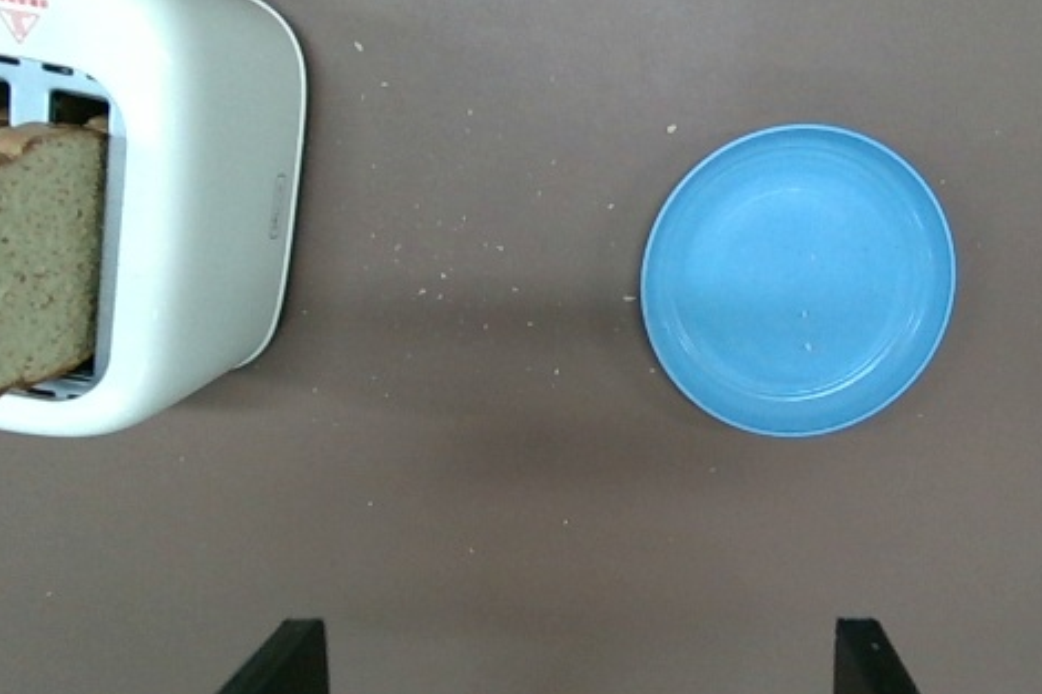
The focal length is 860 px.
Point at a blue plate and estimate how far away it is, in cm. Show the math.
Position in the image: (797, 280)
Edge pixels: (686, 393), (912, 167)
Apparent span = √((912 − 686)² + (393 − 167)²) = 320 px
Actual span ≈ 19.8 cm
Distance from the camera = focal length × actual span / apparent span = 860 × 19.8 / 320 = 53.2 cm
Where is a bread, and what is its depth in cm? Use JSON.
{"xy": [21, 258], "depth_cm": 34.3}
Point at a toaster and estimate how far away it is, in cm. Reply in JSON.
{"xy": [191, 171], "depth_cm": 38.6}
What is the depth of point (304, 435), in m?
0.569
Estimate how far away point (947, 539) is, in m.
0.604
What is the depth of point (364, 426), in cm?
56.9
